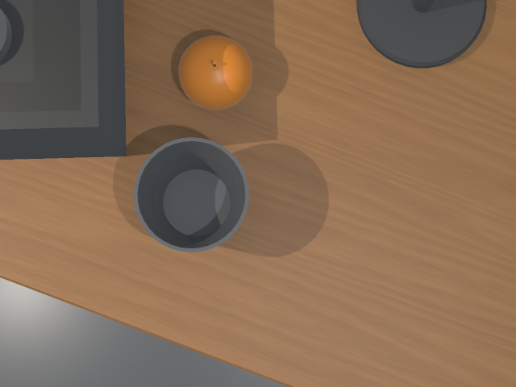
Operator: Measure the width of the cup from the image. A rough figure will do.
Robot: 9 cm
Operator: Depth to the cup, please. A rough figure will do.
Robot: 93 cm
